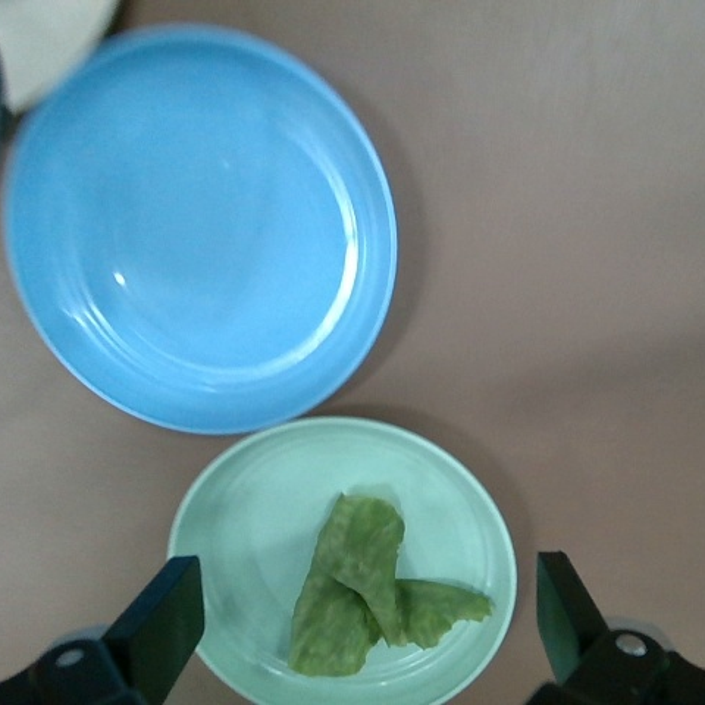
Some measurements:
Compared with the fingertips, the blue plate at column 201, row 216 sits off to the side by 9.3 cm left.
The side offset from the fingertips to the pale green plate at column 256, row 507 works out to 7.3 cm left.
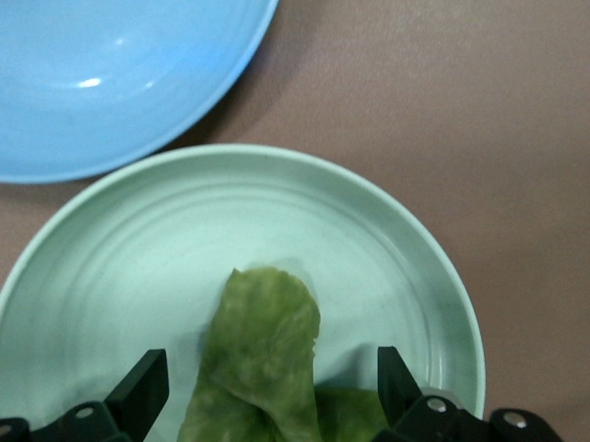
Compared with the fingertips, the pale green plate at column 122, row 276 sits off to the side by 6.4 cm left.
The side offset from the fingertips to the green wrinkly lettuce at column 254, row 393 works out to 0.6 cm left.
